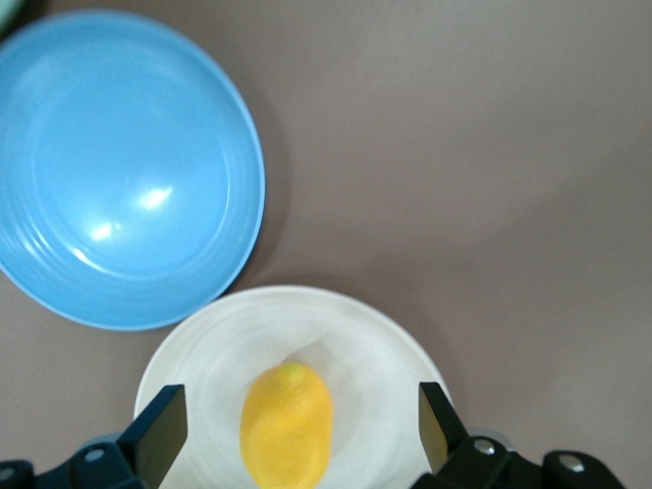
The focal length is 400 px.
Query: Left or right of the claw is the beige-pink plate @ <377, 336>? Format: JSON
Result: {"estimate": "right"}
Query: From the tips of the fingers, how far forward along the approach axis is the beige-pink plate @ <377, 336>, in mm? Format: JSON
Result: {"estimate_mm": 104}
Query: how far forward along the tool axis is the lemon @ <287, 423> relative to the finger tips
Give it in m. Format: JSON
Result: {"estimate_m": 0.07}
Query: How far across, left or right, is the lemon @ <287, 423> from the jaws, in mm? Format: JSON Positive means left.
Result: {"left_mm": 14}
